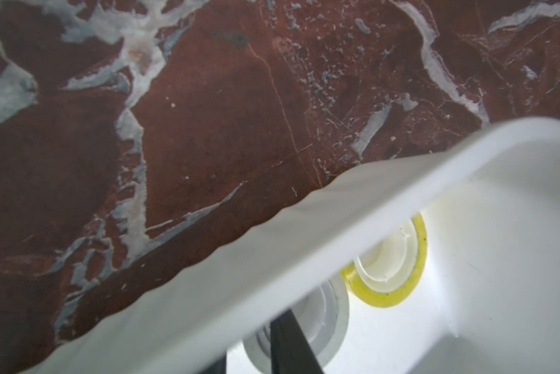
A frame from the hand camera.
Input: How far is the tape roll seen at column 383, row 299 beyond where the jaws currently end, along the gripper axis? Measure in millimetres. Tell me briefly.
Output: Around 7 mm forward.
Input: Follow the gripper's pointing line: does it get within 30 mm of the tape roll seen at column 383, row 299? (Y/N)
Output: N
